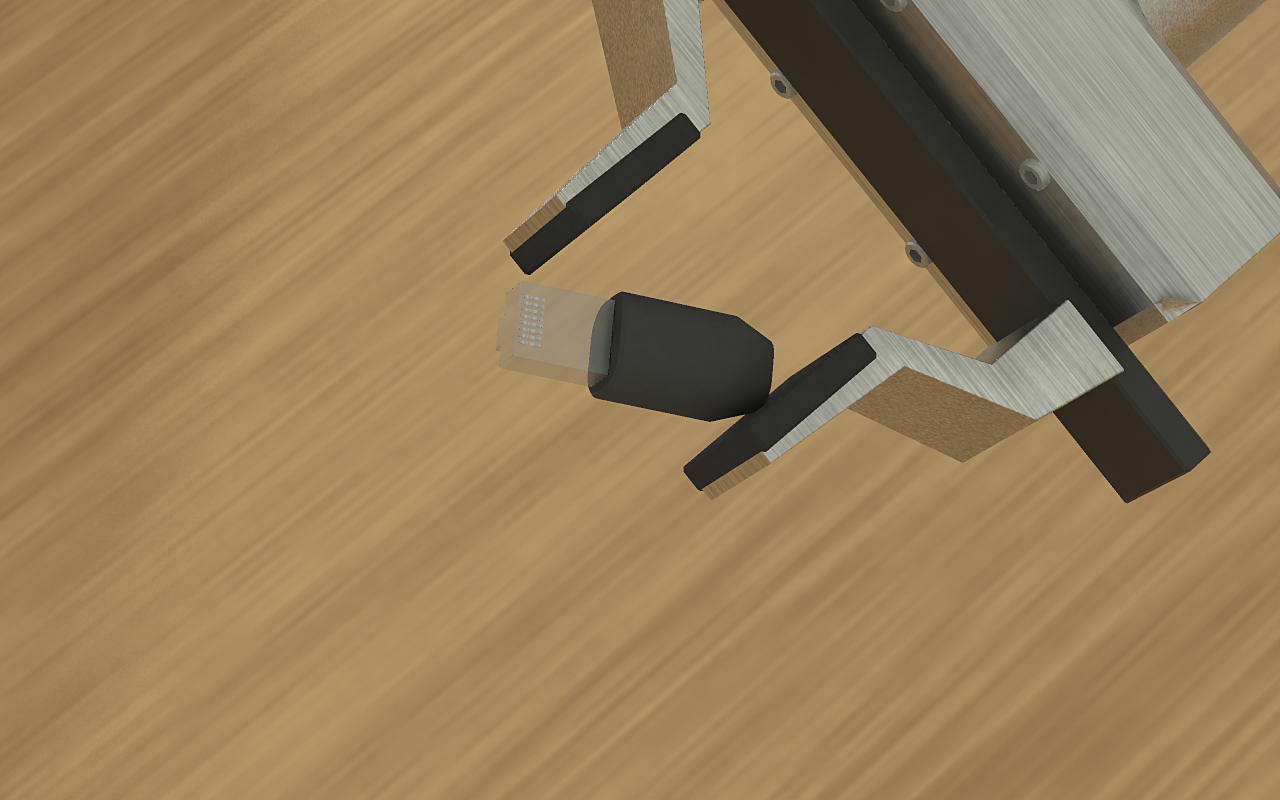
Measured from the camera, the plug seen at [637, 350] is 638 millimetres away.
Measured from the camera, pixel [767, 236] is 801 millimetres away.
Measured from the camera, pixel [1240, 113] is 820 millimetres away.
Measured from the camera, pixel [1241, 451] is 761 millimetres away.
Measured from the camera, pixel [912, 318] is 786 millimetres away.
